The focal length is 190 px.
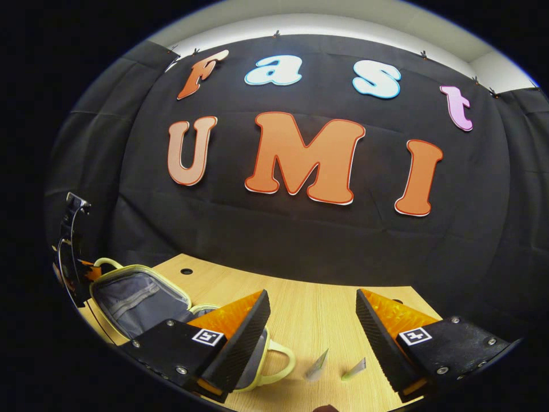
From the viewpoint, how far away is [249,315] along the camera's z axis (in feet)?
0.345

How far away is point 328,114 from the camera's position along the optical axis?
510 millimetres

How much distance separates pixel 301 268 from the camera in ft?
2.119

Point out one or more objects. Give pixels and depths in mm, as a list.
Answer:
- wooden table (309, 297): 560 mm

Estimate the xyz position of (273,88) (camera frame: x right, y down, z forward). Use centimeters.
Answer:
(-3.2, -47.6, 53.7)

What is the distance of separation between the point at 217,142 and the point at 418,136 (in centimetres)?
71.2

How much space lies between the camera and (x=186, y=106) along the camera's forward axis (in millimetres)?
623

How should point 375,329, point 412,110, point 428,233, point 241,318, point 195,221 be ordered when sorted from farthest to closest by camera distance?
point 195,221
point 428,233
point 412,110
point 241,318
point 375,329

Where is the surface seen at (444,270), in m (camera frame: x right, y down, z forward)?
(0.717, 0.326, 0.489)

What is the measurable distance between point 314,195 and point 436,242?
53.1 centimetres

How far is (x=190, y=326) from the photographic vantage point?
0.076 m

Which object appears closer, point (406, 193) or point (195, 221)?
point (406, 193)

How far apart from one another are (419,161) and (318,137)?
35.9cm

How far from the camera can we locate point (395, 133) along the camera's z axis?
0.463 metres

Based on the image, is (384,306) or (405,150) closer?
(384,306)

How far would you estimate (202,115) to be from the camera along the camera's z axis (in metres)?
0.608

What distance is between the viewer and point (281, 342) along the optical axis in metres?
0.346

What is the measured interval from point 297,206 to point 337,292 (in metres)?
0.397
